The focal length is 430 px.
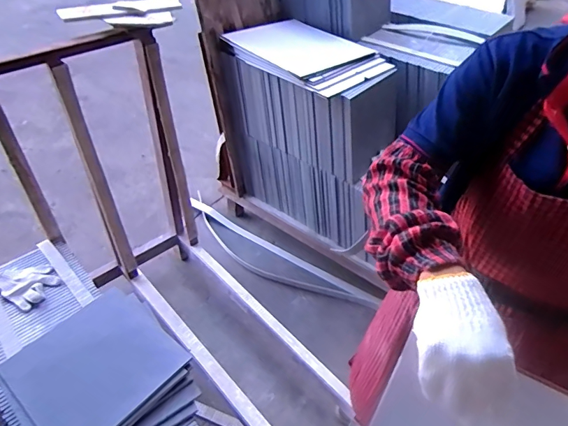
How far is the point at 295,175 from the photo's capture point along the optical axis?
167.9cm

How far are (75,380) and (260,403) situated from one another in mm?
675

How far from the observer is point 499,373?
403mm

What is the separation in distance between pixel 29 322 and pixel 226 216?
3.595 ft

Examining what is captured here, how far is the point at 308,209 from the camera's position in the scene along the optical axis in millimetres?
1709

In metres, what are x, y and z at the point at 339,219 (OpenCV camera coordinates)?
(0.215, 0.026, 1.653)

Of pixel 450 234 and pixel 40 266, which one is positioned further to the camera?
pixel 40 266

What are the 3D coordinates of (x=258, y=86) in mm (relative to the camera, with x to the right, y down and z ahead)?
(-94, -459, 1543)

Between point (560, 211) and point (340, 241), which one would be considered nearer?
point (560, 211)

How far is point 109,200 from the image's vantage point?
144.8cm

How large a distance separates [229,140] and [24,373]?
112.4cm

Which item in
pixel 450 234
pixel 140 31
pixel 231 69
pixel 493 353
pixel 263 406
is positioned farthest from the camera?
pixel 231 69

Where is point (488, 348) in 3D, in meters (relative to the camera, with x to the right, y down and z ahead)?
(0.189, 0.126, 0.400)

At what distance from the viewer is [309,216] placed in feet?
5.638

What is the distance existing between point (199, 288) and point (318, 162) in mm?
719

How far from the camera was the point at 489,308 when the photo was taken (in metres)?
0.428

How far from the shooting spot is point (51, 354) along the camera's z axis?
98.2 centimetres

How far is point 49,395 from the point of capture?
0.920m

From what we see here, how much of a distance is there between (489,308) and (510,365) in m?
0.055

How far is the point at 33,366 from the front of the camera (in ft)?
3.172

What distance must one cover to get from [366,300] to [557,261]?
114.4 cm

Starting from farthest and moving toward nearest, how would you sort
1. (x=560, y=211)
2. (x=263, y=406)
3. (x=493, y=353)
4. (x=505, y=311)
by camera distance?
(x=263, y=406)
(x=505, y=311)
(x=560, y=211)
(x=493, y=353)

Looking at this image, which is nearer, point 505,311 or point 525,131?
point 525,131
